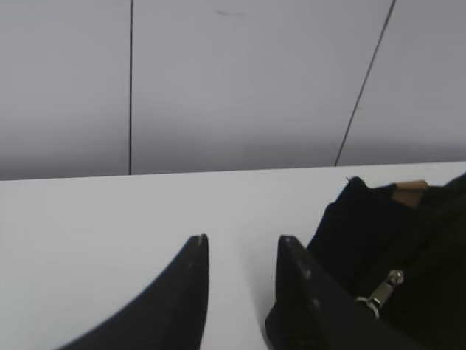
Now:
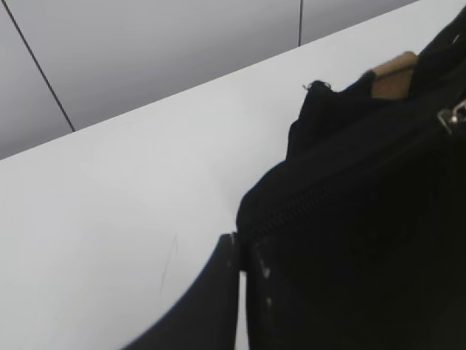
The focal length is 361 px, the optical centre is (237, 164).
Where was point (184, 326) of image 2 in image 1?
on the gripper
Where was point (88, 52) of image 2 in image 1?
[167, 116]
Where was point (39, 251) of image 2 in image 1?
[86, 249]
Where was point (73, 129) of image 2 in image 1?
[129, 170]
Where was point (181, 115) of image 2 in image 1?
[224, 182]
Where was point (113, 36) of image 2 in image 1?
[190, 110]
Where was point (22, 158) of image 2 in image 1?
[90, 177]
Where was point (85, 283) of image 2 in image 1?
[117, 283]
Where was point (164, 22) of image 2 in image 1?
[230, 111]
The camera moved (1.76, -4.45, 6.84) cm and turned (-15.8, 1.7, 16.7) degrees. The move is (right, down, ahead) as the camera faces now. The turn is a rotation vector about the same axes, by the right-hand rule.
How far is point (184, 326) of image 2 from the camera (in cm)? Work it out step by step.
Same point in image 1: it moves with the camera, so can't triangulate
Estimated depth ≈ 6.9 cm
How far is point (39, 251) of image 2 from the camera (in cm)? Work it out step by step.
Same point in image 1: (86, 249)
Lens distortion: small
With the camera's turn undone = (86, 249) rotated by (15.8, -1.7, -16.7) degrees = (96, 190)
Shift in y = 190 - 251 = -61 px
Pixels from centre = 190 - 164 = 26 px
Depth = (focal length * move down - pixels from centre * move ahead) / shift = (361 * (-4.45) - 26 * 6.84) / (-61) = (-1606.45 - 177.84) / (-61) = -1784.29 / (-61) = 29.3 cm
